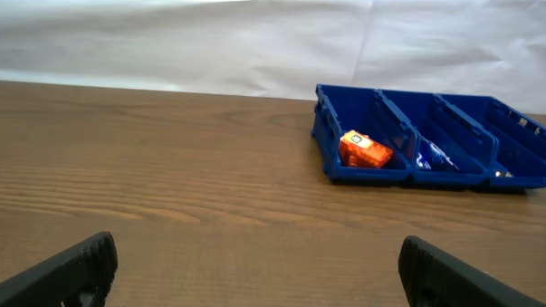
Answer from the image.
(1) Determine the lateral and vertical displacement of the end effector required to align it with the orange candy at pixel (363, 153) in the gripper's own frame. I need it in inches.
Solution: right: 5.0 inches, down: 4.2 inches
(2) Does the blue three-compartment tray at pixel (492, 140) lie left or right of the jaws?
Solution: right
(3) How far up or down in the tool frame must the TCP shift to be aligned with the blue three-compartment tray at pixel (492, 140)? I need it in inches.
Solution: down: 3.2 inches
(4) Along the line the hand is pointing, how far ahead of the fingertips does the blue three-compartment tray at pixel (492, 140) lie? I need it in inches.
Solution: 10.6 inches
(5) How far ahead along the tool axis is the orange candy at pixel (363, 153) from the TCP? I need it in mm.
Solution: 275 millimeters
